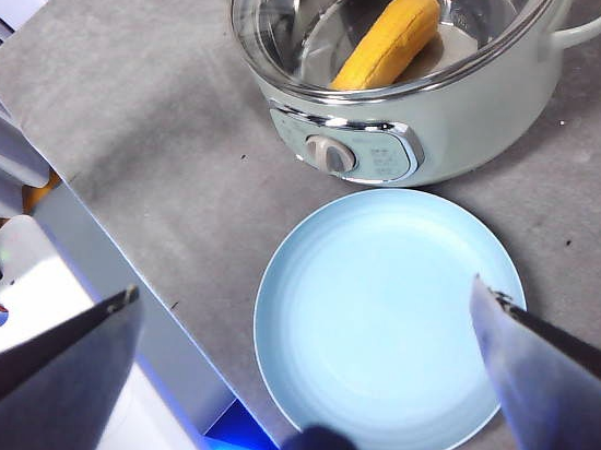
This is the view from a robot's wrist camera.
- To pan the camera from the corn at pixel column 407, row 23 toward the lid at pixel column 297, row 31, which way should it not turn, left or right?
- right
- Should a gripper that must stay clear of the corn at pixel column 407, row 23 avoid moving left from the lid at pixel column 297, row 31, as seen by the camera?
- no
